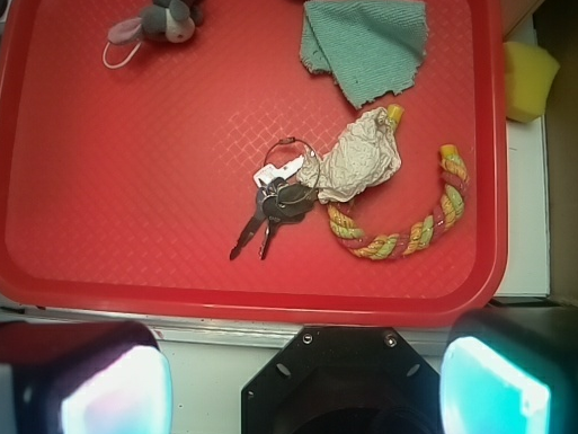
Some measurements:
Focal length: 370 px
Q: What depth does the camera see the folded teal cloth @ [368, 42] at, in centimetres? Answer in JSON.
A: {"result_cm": 26.6}
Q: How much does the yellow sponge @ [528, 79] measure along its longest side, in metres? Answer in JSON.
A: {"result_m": 0.056}
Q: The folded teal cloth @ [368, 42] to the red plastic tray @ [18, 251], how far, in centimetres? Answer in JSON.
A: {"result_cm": 30.8}
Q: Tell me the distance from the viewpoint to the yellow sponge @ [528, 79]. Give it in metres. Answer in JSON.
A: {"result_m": 0.257}
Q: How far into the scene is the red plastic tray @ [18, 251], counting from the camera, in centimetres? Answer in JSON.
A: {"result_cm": 27.4}
